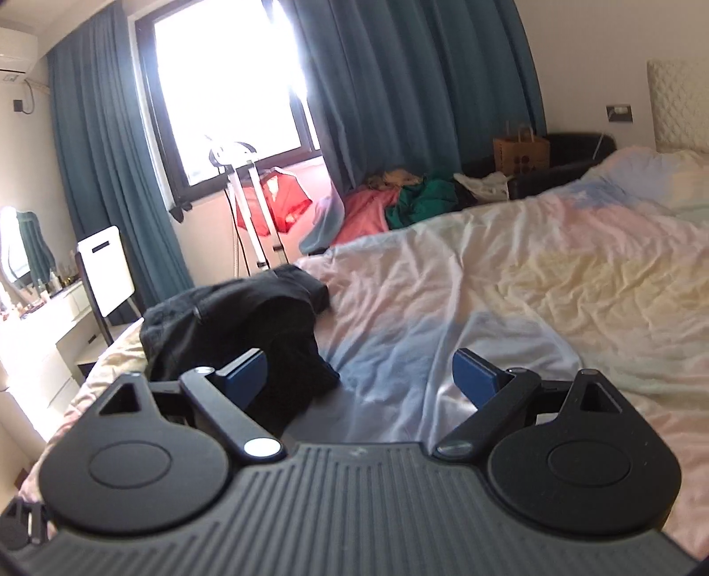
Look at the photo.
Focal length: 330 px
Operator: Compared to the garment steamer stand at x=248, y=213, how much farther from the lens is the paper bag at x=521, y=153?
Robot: Seen from the camera, the paper bag at x=521, y=153 lies further off than the garment steamer stand at x=248, y=213 by about 0.25 meters.
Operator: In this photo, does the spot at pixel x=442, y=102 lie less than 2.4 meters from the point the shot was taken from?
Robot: yes
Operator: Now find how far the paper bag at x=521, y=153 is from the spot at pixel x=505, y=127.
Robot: Going straight from the spot at pixel x=505, y=127 to the paper bag at x=521, y=153 covers 0.30 meters.
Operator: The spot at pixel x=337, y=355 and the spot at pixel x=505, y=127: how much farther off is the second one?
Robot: The depth gap between the spot at pixel x=337, y=355 and the farther spot at pixel x=505, y=127 is 1.24 meters.
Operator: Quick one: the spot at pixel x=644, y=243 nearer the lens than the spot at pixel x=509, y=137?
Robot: yes
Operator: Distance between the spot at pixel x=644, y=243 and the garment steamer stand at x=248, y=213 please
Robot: The Euclidean distance from the spot at pixel x=644, y=243 to the garment steamer stand at x=248, y=213 measures 1.32 meters.
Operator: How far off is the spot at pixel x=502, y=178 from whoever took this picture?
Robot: The spot at pixel x=502, y=178 appears at a camera distance of 1.56 meters.
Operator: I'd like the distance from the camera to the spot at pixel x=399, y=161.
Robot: The camera sees the spot at pixel x=399, y=161 at a depth of 1.73 meters.
